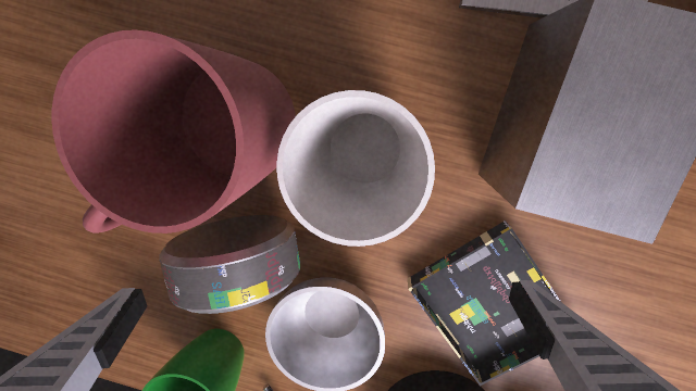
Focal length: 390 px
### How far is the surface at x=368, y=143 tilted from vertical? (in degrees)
90

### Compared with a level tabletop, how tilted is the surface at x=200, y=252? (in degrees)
89

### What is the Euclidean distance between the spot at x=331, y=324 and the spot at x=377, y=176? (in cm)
12.5

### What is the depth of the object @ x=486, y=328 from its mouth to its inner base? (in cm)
1.5

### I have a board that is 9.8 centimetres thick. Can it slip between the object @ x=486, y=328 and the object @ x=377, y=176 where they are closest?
No

